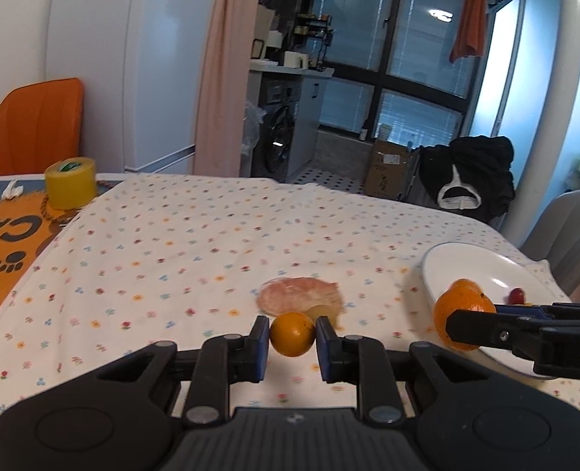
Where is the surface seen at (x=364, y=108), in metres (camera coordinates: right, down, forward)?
(0.670, -1.150, 2.597)

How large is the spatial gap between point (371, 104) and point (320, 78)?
549mm

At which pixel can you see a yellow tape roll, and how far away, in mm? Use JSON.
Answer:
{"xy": [69, 184], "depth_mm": 336}

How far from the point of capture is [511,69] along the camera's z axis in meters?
1.34

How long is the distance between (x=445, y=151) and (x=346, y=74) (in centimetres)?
175.8

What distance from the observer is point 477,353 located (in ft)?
0.66

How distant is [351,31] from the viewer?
7.630 feet

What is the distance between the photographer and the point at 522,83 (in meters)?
1.22

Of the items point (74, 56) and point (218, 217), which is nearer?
point (218, 217)

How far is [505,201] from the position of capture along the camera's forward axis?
3.301 ft

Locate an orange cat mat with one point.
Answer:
(0,237)

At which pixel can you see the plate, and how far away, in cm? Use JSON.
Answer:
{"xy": [455, 263], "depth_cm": 32.5}

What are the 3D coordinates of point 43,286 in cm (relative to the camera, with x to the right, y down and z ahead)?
(-22.8, 4.4, 21.8)

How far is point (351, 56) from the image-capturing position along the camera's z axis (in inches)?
95.35

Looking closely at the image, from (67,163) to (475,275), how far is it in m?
0.58

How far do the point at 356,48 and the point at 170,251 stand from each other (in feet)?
9.08

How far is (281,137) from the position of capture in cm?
190.4

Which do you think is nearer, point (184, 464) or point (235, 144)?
point (184, 464)

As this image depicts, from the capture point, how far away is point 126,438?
0.149 feet

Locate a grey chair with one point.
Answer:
(578,229)

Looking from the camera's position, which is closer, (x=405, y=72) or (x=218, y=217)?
(x=218, y=217)
